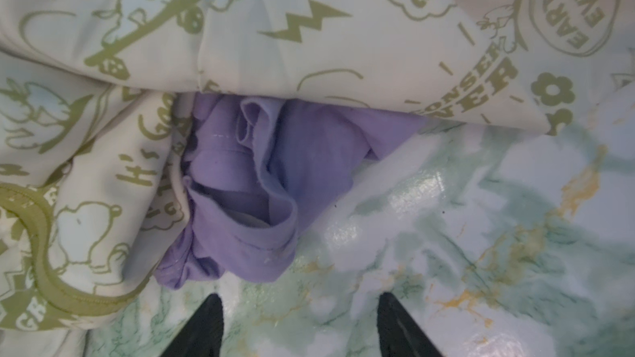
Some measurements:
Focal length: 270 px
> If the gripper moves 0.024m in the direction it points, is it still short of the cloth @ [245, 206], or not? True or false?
true
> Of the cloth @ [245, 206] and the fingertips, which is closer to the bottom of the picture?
the fingertips
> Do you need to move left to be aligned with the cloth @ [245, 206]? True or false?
true
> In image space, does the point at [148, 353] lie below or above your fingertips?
below
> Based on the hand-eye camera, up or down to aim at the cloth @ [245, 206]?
up
